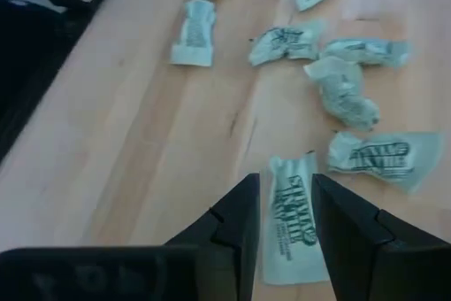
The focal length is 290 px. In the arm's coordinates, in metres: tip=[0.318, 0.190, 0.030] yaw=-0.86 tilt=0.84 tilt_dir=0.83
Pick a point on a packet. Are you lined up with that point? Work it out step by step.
Packet: at (293, 256)
Spot straight below the gripper: (295, 209)
Offset right in the picture ≈ -0.003 m
Offset up in the picture ≈ -0.020 m
Picture right, in the arm's axes = (cos(yaw), sin(yaw)) = (cos(-0.86), sin(-0.86)) = (0.652, -0.758)
Picture up, in the arm's axes = (-sin(yaw), cos(yaw)) = (0.758, 0.652)
Move = offset right * picture right + offset up * picture up = -0.003 * (0.652, -0.758) + (-0.020) * (0.758, 0.652) = (-0.017, -0.011) m
New position = tip + move = (0.318, 0.190) + (-0.017, -0.011) = (0.301, 0.179) m
Distance to move = sqrt((-0.017)^2 + (-0.011)^2) = 0.02025 m
Lined up (within 0.02 m)? 0.02025 >= 0.02, so no
